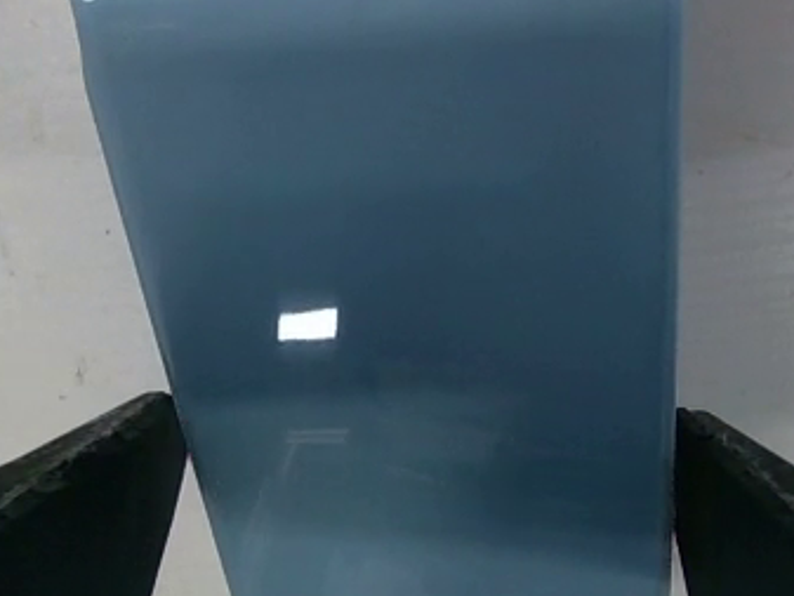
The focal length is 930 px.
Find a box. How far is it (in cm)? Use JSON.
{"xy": [413, 455], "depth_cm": 13.6}
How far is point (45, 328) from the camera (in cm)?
21.7
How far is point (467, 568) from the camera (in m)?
0.146
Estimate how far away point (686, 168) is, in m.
0.187
